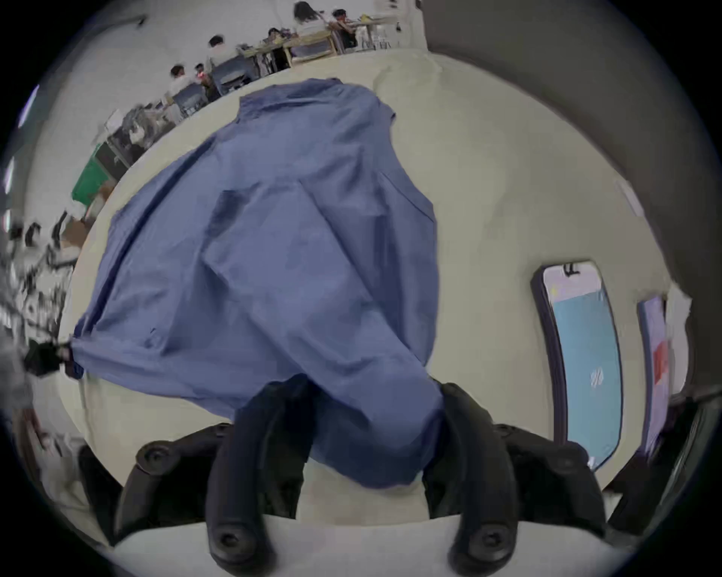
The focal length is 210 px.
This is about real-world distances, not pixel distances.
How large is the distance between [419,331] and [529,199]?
0.524 ft

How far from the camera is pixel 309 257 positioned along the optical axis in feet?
0.356

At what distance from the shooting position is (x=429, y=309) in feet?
0.371

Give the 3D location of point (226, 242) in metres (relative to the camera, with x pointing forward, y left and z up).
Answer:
(0.117, 0.085, 0.029)

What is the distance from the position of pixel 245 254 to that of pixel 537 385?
193 millimetres

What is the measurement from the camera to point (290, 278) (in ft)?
0.348

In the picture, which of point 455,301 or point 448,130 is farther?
point 448,130

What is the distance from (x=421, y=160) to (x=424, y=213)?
0.246 feet

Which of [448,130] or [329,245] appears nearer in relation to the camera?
[329,245]

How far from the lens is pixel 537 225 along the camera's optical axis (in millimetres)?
131

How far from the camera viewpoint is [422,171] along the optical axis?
159 millimetres

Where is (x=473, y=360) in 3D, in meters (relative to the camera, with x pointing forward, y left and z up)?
(0.104, -0.062, -0.039)

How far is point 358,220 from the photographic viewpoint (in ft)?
0.375

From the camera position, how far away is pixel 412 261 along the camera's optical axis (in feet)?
0.349

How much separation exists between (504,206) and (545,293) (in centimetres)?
7.7

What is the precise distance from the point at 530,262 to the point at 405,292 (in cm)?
10.2

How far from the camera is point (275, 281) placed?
0.106 meters

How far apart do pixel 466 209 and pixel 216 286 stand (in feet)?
0.588

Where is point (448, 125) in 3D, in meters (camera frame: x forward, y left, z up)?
(0.190, -0.103, 0.192)

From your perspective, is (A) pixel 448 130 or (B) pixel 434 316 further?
(A) pixel 448 130

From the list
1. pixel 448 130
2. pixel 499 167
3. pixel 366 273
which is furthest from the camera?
pixel 448 130

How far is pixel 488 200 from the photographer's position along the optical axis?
0.468 ft

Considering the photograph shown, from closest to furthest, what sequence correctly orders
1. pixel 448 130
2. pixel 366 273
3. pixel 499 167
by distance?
pixel 366 273
pixel 499 167
pixel 448 130
